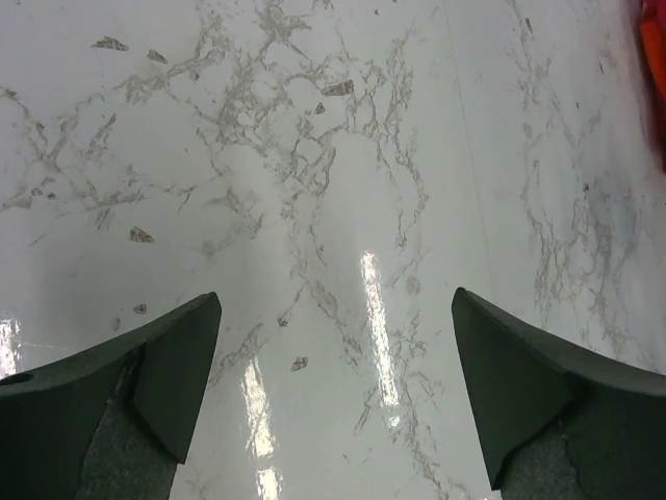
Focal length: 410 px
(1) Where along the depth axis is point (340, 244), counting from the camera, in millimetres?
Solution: Approximately 244 mm
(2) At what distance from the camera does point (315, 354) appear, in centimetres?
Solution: Approximately 22.9 cm
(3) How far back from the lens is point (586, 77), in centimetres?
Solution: Approximately 42.3 cm
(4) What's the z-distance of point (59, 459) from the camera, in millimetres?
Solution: Approximately 66 mm
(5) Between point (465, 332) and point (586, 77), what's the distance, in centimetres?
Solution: Approximately 41.6 cm
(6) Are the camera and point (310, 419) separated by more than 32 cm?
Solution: No
